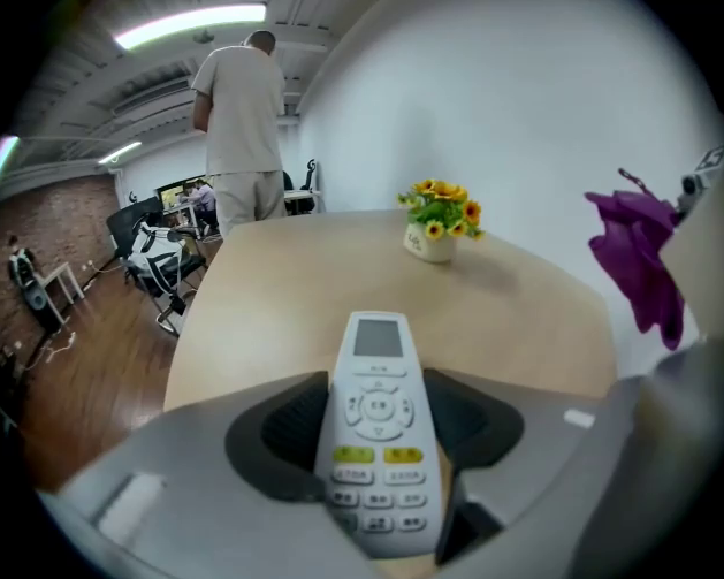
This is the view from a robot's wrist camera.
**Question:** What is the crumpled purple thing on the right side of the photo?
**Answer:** A purple glove

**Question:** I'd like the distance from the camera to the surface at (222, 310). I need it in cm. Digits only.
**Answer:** 20.4

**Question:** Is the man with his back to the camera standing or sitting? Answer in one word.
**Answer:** Standing

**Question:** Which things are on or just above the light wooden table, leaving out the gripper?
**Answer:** Potted yellow flowers, remote control

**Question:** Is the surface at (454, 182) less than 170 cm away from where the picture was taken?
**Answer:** yes

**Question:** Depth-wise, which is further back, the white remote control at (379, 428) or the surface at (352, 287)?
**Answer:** surface at (352, 287)

